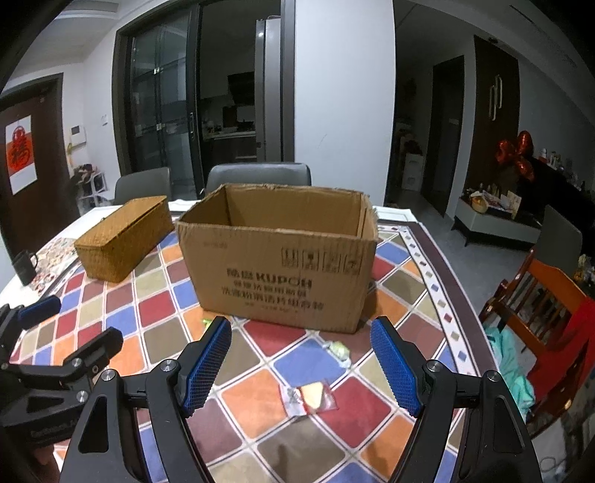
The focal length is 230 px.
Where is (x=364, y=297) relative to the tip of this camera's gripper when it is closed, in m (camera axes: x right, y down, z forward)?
(0.071, 0.011, 0.122)

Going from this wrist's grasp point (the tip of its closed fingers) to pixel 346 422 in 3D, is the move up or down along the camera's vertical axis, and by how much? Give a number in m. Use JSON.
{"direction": "down", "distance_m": 0.140}

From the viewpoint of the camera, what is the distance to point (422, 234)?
0.528 meters

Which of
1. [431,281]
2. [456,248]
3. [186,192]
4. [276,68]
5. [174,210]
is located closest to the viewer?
[431,281]

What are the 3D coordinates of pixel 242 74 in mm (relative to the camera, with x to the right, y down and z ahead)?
(-888, -2769, 2594)

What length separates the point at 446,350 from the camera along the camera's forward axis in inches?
10.14

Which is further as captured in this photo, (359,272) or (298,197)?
(298,197)

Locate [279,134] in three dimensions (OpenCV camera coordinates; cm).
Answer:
(-14.3, -79.2, 134.6)

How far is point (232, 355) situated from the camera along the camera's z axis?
0.265 m

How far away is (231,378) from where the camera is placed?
23.7cm

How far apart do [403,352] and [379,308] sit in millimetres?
266

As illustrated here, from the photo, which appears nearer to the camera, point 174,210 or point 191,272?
point 191,272

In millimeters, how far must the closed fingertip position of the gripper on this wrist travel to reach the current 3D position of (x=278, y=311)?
165

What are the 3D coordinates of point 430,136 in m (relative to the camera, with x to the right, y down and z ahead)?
(1.819, -1.677, 2.537)

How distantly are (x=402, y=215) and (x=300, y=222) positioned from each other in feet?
1.345

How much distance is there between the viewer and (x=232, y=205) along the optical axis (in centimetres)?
37.1

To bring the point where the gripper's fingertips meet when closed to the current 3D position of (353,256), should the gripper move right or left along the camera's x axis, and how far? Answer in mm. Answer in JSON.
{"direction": "right", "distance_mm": 50}

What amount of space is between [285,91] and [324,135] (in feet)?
1.187

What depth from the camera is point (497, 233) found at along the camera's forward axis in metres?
1.688

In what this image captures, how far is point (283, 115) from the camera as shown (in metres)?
1.182

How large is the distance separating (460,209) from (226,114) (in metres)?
3.650

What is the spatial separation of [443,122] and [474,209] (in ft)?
4.830

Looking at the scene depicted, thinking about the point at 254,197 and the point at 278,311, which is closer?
the point at 278,311

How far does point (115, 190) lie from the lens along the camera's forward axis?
0.819 m

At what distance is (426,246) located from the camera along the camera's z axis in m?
0.485

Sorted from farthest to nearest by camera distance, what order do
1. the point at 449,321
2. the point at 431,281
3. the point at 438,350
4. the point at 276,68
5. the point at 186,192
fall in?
the point at 186,192, the point at 276,68, the point at 431,281, the point at 449,321, the point at 438,350

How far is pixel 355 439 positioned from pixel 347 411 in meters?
0.035
